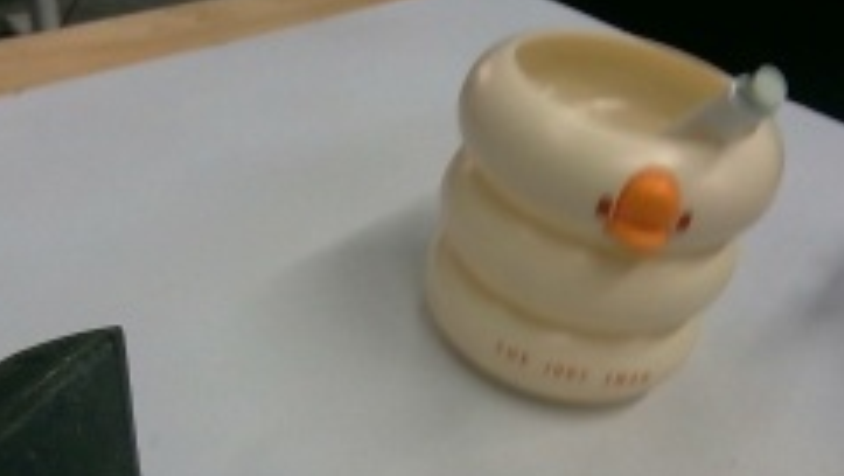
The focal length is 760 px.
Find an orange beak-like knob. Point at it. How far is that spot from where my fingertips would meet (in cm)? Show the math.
Where the fingertips would meet: pixel (502, 379), depth ≈ 11.4 cm
Orange beak-like knob: pixel (646, 208), depth ≈ 20.3 cm
Ahead = object depth - fingertip depth = 20.3 - 11.4 = 8.9 cm
Right of the fingertips ≈ 4.6 cm
Down from the fingertips ≈ -4.0 cm
Straight-line distance = √(ahead² + right² + down²) = √(8.9² + 4.6² + (-4.0)²) = 10.8 cm
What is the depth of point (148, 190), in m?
0.321
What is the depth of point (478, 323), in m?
0.256
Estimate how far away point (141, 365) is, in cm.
24.9
